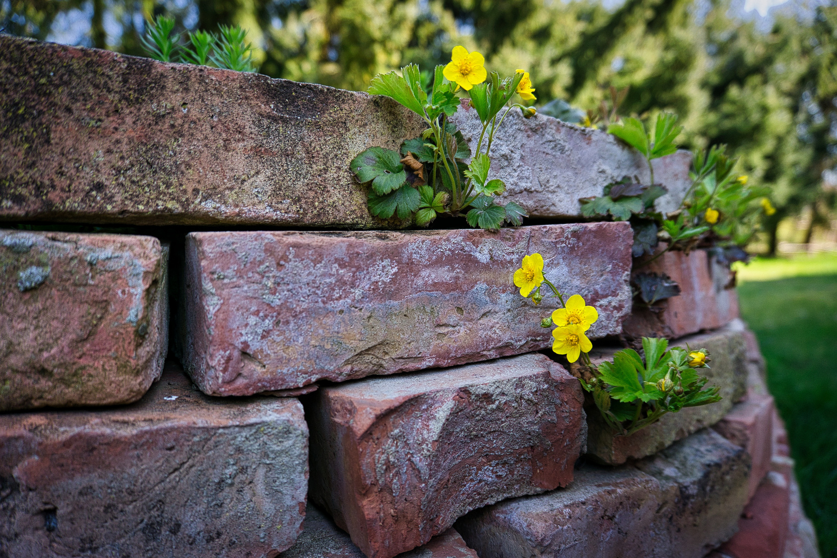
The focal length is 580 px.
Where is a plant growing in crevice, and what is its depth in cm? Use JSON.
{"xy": [444, 145], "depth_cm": 31.6}
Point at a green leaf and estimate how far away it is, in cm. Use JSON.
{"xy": [379, 169], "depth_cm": 30.7}
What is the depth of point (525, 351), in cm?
34.4
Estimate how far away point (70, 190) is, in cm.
25.6
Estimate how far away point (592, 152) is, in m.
0.390
